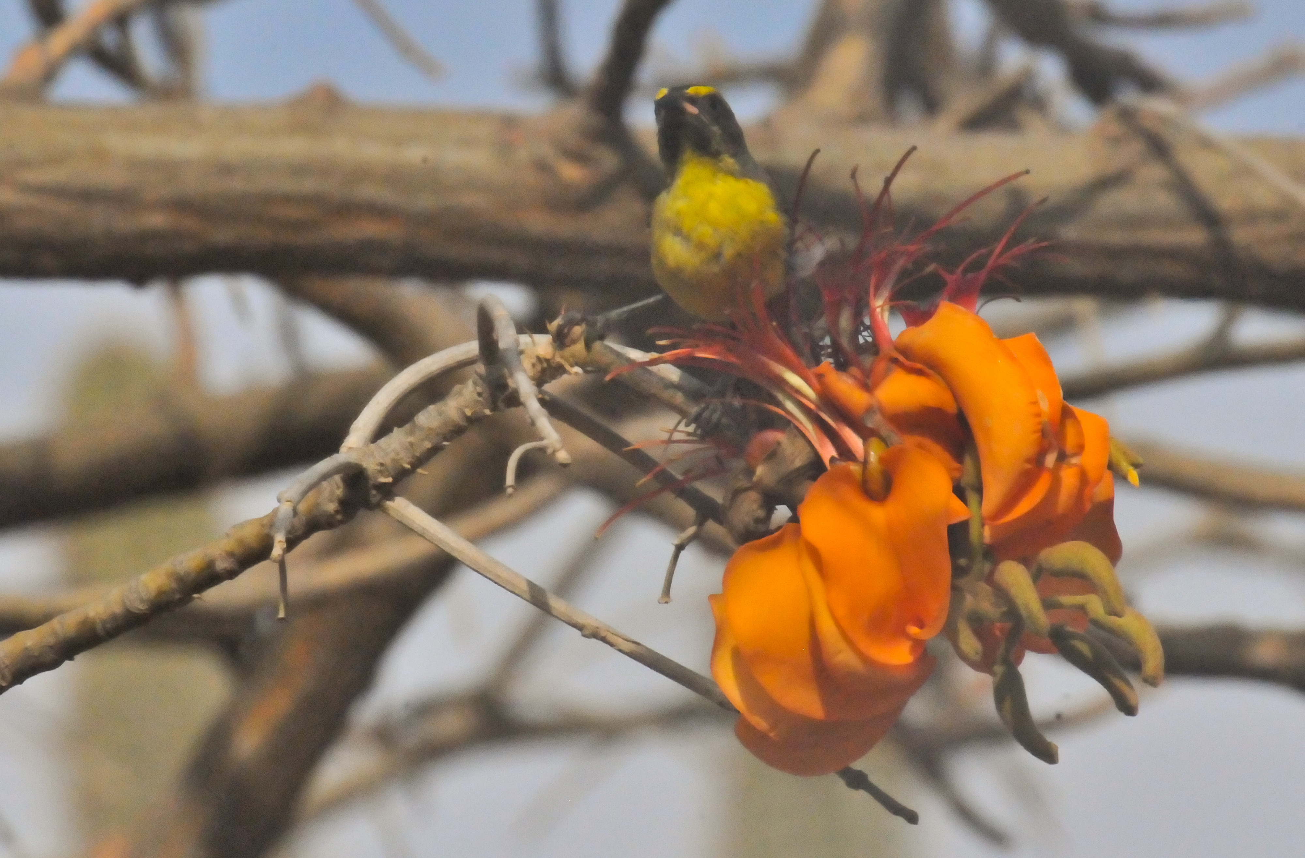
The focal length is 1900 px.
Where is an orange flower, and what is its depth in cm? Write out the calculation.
Position in the image: (837, 615)
Endpoints: (764, 759), (918, 451)
Span in pixels = sqrt((918 - 764)^2 + (759 - 451)^2) = 344 px
Real span: about 9.8 cm
Depth = focal length * real span / span in pixels = 1900 * 9.8 / 344 = 54.1 cm
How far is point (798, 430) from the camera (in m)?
0.601
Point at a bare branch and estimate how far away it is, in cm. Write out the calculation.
Position in the image: (601, 631)
Endpoints: (385, 502), (918, 819)
Span in pixels = sqrt((918 - 385)^2 + (819 - 502)^2) = 620 px
Real span: about 19.4 cm
Depth = focal length * real span / span in pixels = 1900 * 19.4 / 620 = 59.5 cm
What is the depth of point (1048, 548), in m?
0.561
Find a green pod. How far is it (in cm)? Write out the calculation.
Position in the image: (1020, 712)
Endpoints: (996, 663), (1051, 764)
Span in pixels = sqrt((1051 - 996)^2 + (764 - 663)^2) = 115 px
Real span: about 3.2 cm
Depth = focal length * real span / span in pixels = 1900 * 3.2 / 115 = 52.9 cm
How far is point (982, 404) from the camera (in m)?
0.549
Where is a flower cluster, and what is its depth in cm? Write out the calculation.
Position in the image: (913, 509)
Endpoints: (860, 755), (886, 186)
Span in pixels = sqrt((886 - 860)^2 + (755 - 186)^2) = 570 px
Real span: about 16.5 cm
Depth = focal length * real span / span in pixels = 1900 * 16.5 / 570 = 55.0 cm
